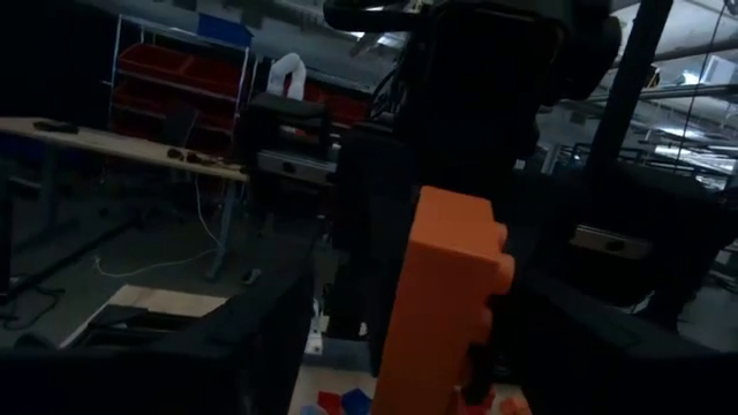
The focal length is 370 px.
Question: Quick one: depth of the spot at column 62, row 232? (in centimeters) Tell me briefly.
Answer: Somewhere near 263 centimeters.

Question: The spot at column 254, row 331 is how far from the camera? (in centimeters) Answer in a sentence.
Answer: The depth is 6 centimeters.

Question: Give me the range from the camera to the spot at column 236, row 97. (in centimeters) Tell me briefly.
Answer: Looks like 374 centimeters.

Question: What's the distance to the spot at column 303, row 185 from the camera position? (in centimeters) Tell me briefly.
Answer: Depth: 17 centimeters.

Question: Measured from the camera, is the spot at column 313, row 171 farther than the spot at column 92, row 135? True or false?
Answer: false

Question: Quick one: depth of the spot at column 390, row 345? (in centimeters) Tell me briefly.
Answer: Looks like 9 centimeters.

